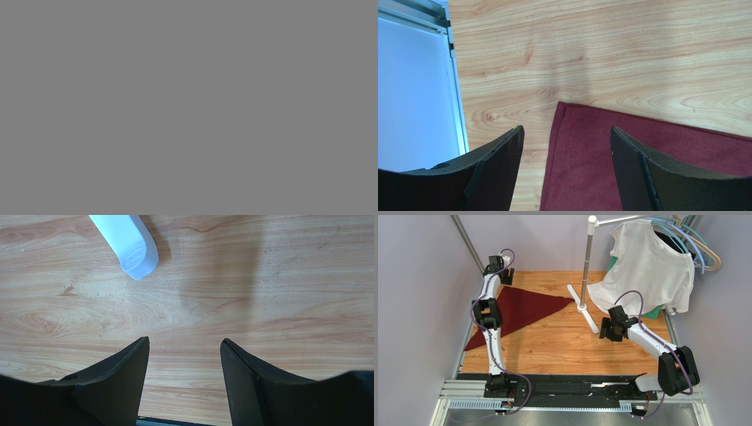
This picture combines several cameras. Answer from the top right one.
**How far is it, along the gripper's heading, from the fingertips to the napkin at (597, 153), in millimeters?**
15 millimeters

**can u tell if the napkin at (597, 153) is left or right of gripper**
right

